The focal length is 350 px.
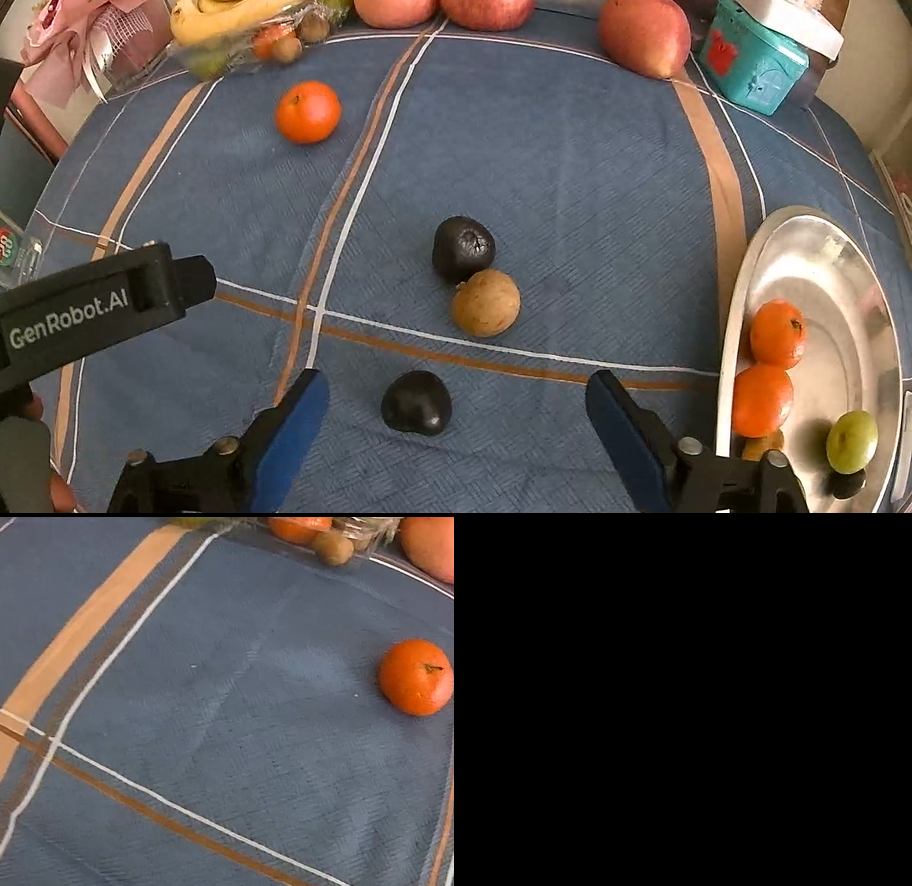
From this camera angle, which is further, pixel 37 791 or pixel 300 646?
pixel 300 646

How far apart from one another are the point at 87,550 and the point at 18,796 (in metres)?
0.18

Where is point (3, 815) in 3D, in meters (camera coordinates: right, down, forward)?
(-0.105, 0.046, 0.134)

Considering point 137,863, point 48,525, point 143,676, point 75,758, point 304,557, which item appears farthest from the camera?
point 48,525

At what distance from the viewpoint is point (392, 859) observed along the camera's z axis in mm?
127

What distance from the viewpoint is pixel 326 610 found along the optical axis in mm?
197

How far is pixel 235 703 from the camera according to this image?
16.3 centimetres

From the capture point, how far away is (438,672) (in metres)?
0.14

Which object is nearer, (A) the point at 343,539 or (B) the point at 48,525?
(A) the point at 343,539

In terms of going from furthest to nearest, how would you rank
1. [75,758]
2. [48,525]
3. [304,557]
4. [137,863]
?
[48,525], [304,557], [75,758], [137,863]

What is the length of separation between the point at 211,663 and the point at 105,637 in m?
0.06

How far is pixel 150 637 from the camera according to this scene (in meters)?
0.18

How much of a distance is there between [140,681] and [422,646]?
5.42 inches

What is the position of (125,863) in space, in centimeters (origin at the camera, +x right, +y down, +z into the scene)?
(-4.2, 6.3, 12.6)

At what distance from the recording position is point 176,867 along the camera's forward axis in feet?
0.41

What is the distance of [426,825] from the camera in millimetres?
135

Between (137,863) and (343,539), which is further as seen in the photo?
(343,539)

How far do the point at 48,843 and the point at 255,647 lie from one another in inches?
5.36

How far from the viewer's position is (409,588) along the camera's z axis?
21.6cm

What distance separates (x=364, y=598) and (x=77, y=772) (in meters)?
0.19

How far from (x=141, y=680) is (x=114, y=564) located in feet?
0.34

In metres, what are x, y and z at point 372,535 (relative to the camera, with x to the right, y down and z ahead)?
(0.085, -0.107, 0.188)

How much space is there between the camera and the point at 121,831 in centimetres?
13.2
